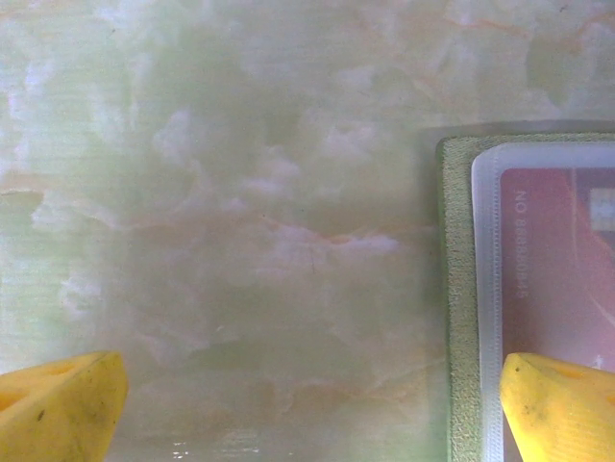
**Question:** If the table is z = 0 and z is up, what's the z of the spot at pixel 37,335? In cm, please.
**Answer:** 0.0

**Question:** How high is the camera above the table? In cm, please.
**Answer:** 10.9

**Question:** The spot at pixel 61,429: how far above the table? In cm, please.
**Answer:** 3.7

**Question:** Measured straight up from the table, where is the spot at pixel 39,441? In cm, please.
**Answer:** 4.2

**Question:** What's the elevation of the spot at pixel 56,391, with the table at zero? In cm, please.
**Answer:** 3.8

